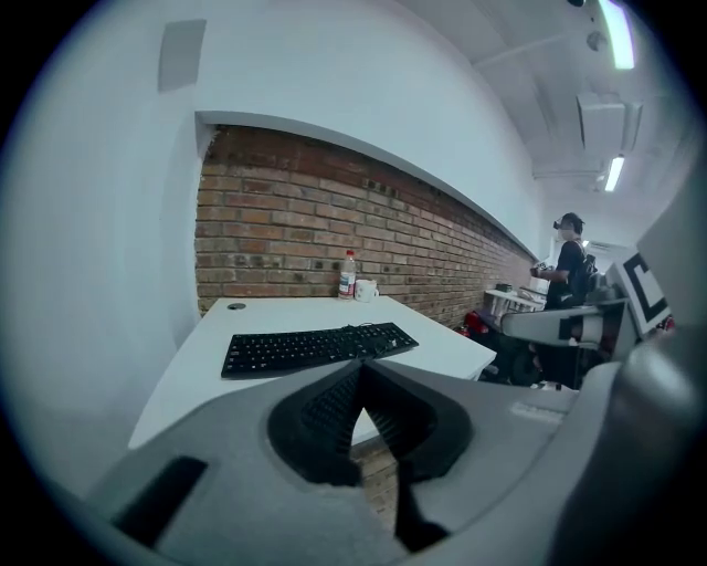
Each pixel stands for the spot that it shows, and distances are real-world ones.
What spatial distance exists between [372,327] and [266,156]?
73.1 centimetres

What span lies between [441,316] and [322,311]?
3.295ft

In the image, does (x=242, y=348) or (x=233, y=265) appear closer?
(x=242, y=348)

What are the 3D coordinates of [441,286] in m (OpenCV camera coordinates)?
(0.599, 0.037, 1.125)

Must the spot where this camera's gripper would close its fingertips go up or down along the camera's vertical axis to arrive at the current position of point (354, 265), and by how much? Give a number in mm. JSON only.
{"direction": "up", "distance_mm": 120}

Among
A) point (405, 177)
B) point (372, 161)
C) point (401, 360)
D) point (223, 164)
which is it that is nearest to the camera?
point (401, 360)

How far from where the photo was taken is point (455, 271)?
117.7cm

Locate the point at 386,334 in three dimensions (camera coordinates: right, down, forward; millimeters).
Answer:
(76, 140, 431)

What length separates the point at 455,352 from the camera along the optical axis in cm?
40.5

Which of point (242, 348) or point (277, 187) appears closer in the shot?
point (242, 348)

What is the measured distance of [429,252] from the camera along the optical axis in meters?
0.993

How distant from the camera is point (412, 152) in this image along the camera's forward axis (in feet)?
2.041

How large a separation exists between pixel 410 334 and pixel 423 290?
24.32 inches

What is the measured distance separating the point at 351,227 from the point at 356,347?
548mm

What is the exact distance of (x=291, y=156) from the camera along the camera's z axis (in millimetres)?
552

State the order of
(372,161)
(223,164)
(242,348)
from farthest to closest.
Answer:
(372,161)
(223,164)
(242,348)

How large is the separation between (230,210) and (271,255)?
23.4 cm

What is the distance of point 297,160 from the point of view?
56.8cm

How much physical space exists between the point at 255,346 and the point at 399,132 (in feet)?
2.986

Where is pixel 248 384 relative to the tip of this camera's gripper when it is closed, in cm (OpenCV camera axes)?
(-19.5, 12.2, 12.1)

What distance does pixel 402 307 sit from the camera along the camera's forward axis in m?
0.734

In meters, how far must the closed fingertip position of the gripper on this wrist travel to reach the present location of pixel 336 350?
0.251

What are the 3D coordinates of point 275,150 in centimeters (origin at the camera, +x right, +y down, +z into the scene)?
(-32.1, -51.4, 52.0)

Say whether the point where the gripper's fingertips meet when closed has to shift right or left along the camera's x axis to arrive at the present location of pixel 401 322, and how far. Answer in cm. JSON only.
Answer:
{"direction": "right", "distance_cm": 15.0}

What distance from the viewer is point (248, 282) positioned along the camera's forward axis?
591mm

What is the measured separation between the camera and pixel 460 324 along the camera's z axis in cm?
139.3

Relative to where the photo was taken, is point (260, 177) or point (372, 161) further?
point (372, 161)
